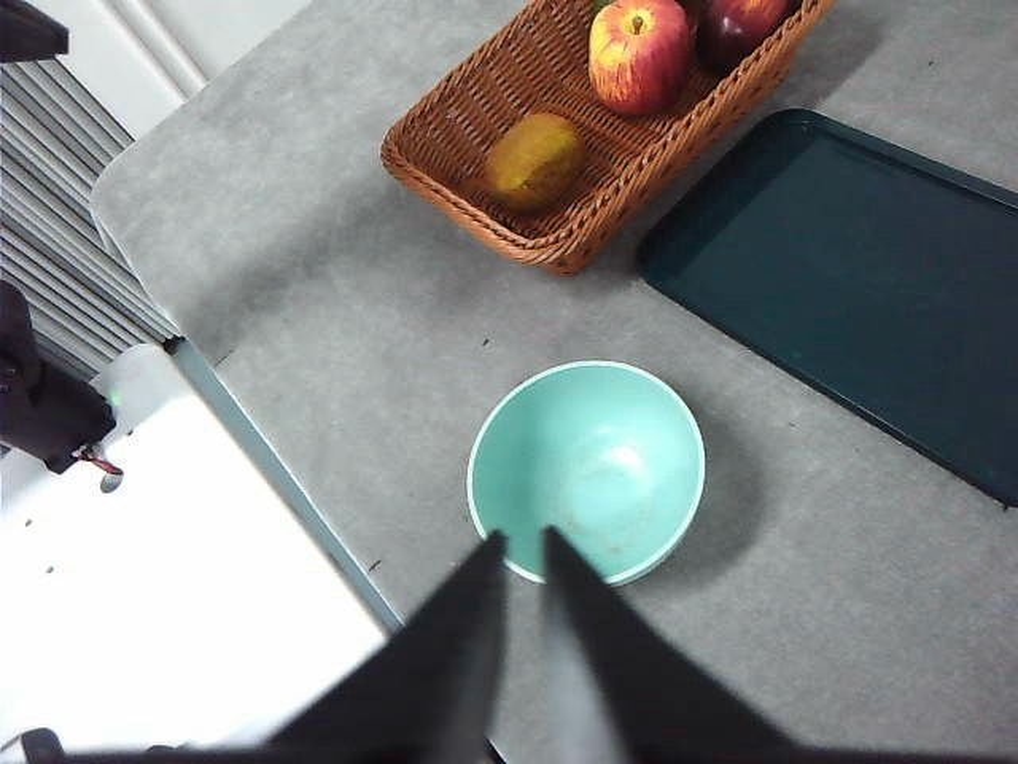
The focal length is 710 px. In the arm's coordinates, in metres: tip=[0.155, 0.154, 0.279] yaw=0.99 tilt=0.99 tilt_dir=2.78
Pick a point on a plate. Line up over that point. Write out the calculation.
Plate: at (861, 271)
Spot straight below the gripper: (703, 745)
Offset right in the image: about 0.124 m
Offset up in the image: about 0.239 m
Image right, in the arm's axes = (cos(yaw), sin(yaw)) = (cos(0.99), sin(0.99)) = (0.549, 0.836)
Image up, in the arm's axes = (-sin(yaw), cos(yaw)) = (-0.836, 0.549)
Move = offset right * image right + offset up * image up = 0.124 * (0.549, 0.836) + 0.239 * (-0.836, 0.549) = (-0.132, 0.235) m
Target = tip + move = (0.155, 0.154) + (-0.132, 0.235) = (0.023, 0.389) m
Length of the move = sqrt((-0.132)^2 + 0.235^2) = 0.270 m
Lined up already (within 0.02 m)? 0.270 >= 0.02, so no
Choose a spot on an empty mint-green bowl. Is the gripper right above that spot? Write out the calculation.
Empty mint-green bowl: at (586, 470)
Spot straight below the gripper: (703, 745)
Offset right in the image: about -0.044 m
Offset up in the image: about 0.141 m
Image right, in the arm's axes = (cos(yaw), sin(yaw)) = (cos(0.99), sin(0.99)) = (0.549, 0.836)
Image up, in the arm's axes = (-sin(yaw), cos(yaw)) = (-0.836, 0.549)
Move = offset right * image right + offset up * image up = -0.044 * (0.549, 0.836) + 0.141 * (-0.836, 0.549) = (-0.142, 0.041) m
Target = tip + move = (0.155, 0.154) + (-0.142, 0.041) = (0.013, 0.195) m
Length of the move = sqrt((-0.142)^2 + 0.041^2) = 0.148 m
Lined up (within 0.02 m)? 0.148 >= 0.02, so no
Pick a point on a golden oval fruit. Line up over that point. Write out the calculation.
Golden oval fruit: at (533, 159)
Spot straight below the gripper: (703, 745)
Offset right in the image: about -0.055 m
Offset up in the image: about 0.336 m
Image right, in the arm's axes = (cos(yaw), sin(yaw)) = (cos(0.99), sin(0.99)) = (0.549, 0.836)
Image up, in the arm's axes = (-sin(yaw), cos(yaw)) = (-0.836, 0.549)
Move = offset right * image right + offset up * image up = -0.055 * (0.549, 0.836) + 0.336 * (-0.836, 0.549) = (-0.311, 0.138) m
Target = tip + move = (0.155, 0.154) + (-0.311, 0.138) = (-0.156, 0.292) m
Length of the move = sqrt((-0.311)^2 + 0.138^2) = 0.340 m
Lined up already (within 0.02 m)? 0.340 >= 0.02, so no
